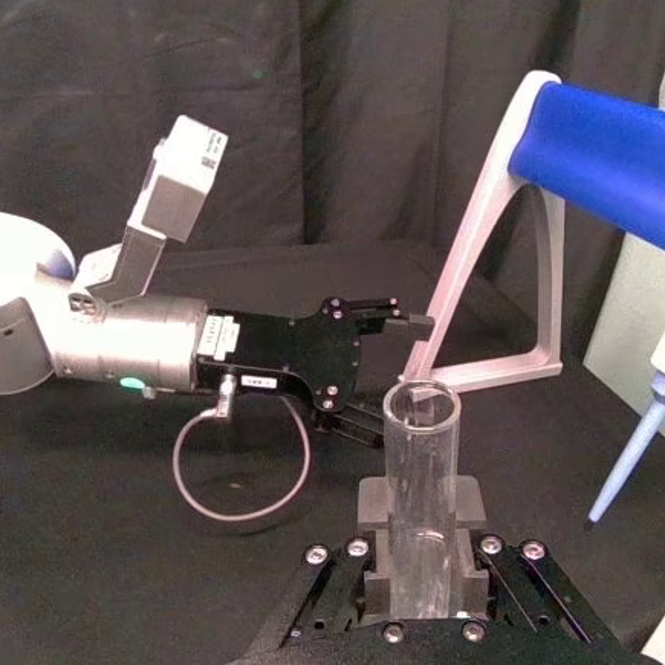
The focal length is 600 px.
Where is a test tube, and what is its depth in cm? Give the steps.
Pixel: (421, 405)
Edges: (389, 499), (454, 499)
Apparent size = 454 - 389 = 65 px
Physical size ≈ 1.5 cm
Depth = focal length * physical size / apparent size = 600 * 1.5 / 65 = 13.8 cm
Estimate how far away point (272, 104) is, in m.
0.724
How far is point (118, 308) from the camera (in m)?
0.344
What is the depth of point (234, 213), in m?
0.781
